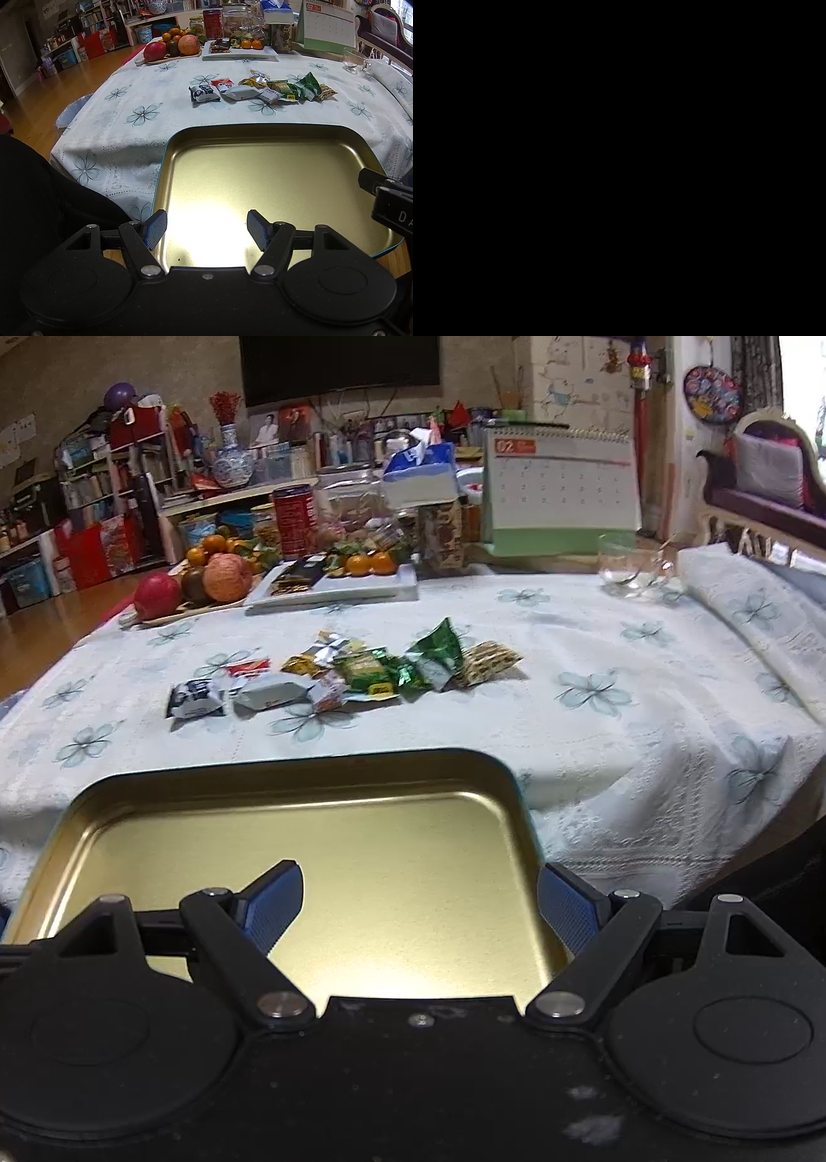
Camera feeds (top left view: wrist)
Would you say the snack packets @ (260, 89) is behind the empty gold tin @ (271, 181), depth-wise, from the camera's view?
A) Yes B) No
A)
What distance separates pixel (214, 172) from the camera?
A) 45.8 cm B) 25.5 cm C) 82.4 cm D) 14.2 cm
B)
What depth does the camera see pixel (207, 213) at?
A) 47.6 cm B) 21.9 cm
B)
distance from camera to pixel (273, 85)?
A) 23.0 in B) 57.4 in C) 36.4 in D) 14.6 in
D)
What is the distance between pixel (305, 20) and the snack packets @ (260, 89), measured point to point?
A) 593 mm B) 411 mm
B)
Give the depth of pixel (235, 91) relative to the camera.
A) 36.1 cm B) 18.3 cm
A)
